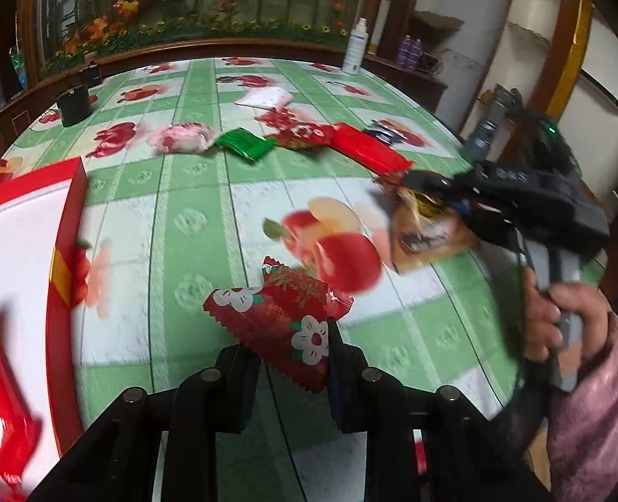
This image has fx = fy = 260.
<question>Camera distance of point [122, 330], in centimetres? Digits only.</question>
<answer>11.5</answer>
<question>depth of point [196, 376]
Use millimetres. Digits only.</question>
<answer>73</answer>
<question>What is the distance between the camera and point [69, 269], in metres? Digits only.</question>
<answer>0.118</answer>
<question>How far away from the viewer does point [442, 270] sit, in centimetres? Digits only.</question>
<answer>19.4</answer>
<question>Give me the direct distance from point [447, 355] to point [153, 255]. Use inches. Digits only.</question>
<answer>8.0</answer>
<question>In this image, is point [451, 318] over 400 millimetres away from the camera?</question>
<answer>No</answer>
